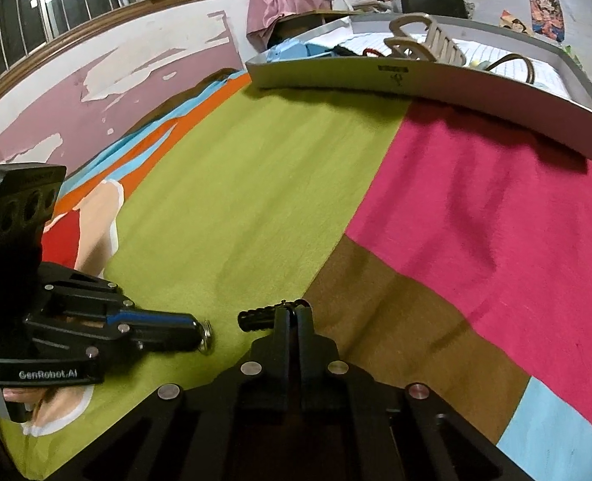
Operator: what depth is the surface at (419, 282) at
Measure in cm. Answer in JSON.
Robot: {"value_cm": 12.4}
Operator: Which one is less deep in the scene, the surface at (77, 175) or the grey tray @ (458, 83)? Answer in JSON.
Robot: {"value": "grey tray @ (458, 83)"}
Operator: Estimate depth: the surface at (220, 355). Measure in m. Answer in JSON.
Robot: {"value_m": 0.142}
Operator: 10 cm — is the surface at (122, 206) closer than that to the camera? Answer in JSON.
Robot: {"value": false}
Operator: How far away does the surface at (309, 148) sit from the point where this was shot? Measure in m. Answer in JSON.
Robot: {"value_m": 0.192}
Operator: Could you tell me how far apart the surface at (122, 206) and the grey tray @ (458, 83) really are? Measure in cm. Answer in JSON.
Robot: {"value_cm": 31.2}
